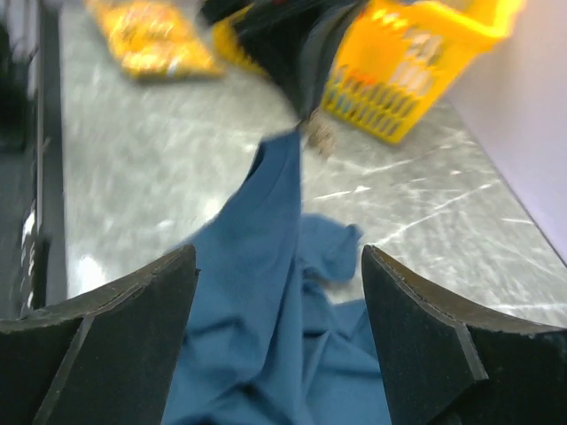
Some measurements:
Q: What's the distance to the spot at pixel (112, 263) from the camera position? In inches, please. Number only.
A: 16.5
Q: what depth is the spot at pixel (97, 362) at
In inches, please. Number only.
A: 2.9
Q: Now find how far the spot at pixel (368, 39) is from the spot at pixel (97, 362). In inches, please. Number only.
A: 20.0
Q: From the camera's point of view, is the spot at pixel (355, 266) or the spot at pixel (289, 321) farther away?
A: spot at pixel (355, 266)
Q: How far does the spot at pixel (26, 128) lie from the point of view of this shot? In inches, please. Number only.
A: 19.2
